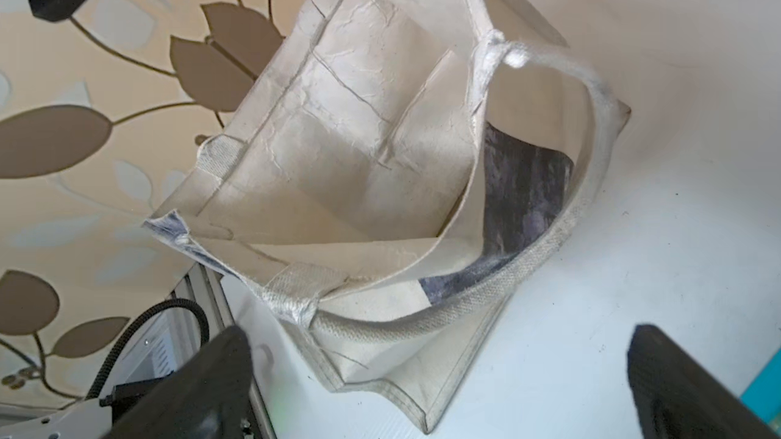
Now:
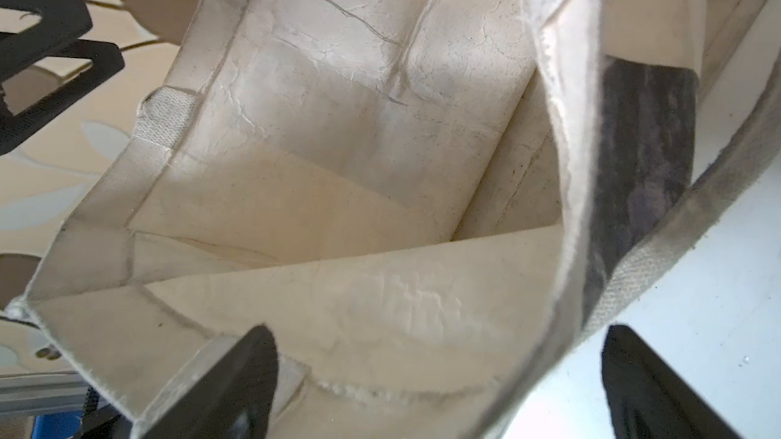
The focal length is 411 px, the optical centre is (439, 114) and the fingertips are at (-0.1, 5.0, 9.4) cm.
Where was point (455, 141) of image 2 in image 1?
[423, 198]
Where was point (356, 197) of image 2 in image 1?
[347, 233]
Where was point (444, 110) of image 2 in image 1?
[418, 175]
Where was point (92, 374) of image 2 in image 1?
[234, 270]
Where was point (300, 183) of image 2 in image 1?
[308, 216]
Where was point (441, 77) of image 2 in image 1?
[417, 151]
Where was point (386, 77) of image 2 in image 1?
[378, 147]
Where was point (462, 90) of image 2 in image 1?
[432, 162]
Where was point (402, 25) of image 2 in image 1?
[395, 111]
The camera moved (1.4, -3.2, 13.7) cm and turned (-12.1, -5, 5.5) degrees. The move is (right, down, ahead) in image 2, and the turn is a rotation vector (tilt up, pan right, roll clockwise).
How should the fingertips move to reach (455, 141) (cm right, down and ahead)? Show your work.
Same point in image 1: (423, 198)
Lens distortion: small, but non-square pixels can throw off triangulation
Depth by eye ≈ 34.8 cm
Right of the camera ≈ 1.3 cm
Down from the camera ≈ 2.1 cm
Offset = (right, down, depth) - fingertips = (1.3, 2.1, 34.8) - (-0.1, 5.0, 9.4) = (1.4, -2.9, 25.4) cm
Between the fingers? no
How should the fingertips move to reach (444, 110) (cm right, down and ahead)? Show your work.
Same point in image 1: (418, 175)
Lens distortion: small, but non-square pixels can throw off triangulation
Depth by eye ≈ 35.1 cm
Right of the camera = (x - centre x) · depth / focal length = (444 - 439) · 35.1 / 411 = 0.4 cm
Down from the camera = (y - centre y) · depth / focal length = (110 - 114) · 35.1 / 411 = -0.3 cm
Offset = (right, down, depth) - fingertips = (0.4, -0.3, 35.1) - (-0.1, 5.0, 9.4) = (0.5, -5.3, 25.7) cm
Between the fingers? no
